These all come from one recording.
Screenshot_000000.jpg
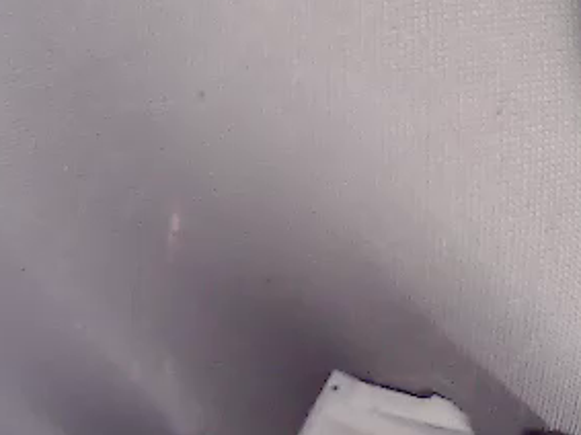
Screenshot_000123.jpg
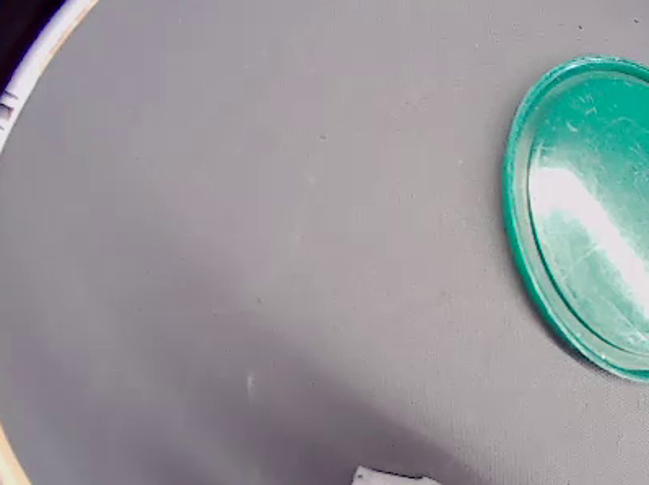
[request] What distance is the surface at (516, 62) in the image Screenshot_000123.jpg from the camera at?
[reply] 10.0 centimeters
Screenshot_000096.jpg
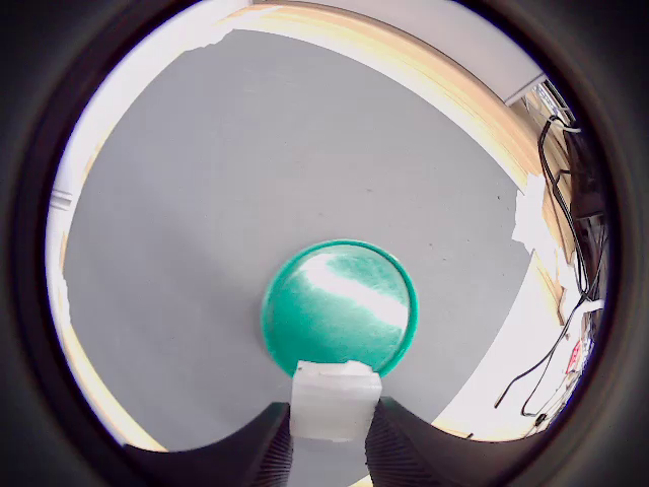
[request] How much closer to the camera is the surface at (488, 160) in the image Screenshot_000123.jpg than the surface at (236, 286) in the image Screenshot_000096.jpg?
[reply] 5.7 centimeters
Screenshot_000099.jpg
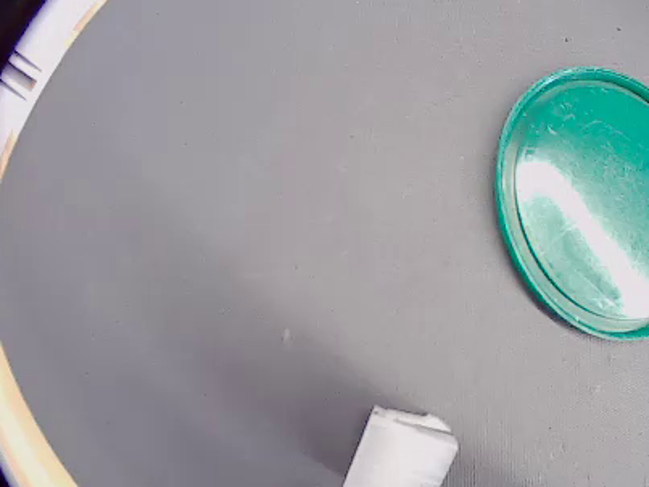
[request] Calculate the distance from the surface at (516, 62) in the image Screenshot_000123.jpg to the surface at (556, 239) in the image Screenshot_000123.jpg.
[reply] 4.8 centimeters
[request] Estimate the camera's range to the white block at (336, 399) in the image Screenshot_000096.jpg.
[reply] 7.6 centimeters
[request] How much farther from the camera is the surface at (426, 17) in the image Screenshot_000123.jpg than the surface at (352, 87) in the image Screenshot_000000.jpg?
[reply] 3.0 centimeters
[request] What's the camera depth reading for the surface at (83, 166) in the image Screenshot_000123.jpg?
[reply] 11.9 centimeters
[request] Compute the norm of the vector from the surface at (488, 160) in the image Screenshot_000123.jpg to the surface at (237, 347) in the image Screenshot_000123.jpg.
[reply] 7.0 centimeters
